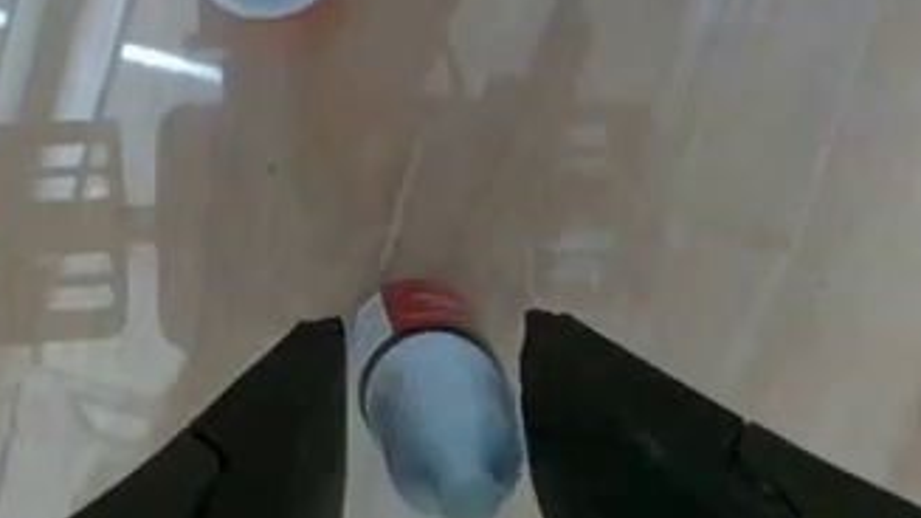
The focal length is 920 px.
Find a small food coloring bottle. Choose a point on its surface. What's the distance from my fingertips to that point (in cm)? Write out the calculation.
Where the fingertips would meet: at (427, 337), depth ≈ 11.0 cm
Small food coloring bottle: at (437, 420), depth ≈ 8.9 cm
Forward = object depth - fingertip depth = 8.9 - 11.0 = -2.1 cm
Right of the fingertips ≈ -0.1 cm
Down from the fingertips ≈ 0.5 cm
Total distance = √(forward² + right² + down²) = √((-2.1)² + (-0.1)² + 0.5²) = 2.2 cm
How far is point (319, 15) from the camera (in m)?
0.121
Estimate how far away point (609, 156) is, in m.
0.126
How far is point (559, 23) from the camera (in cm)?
12.2
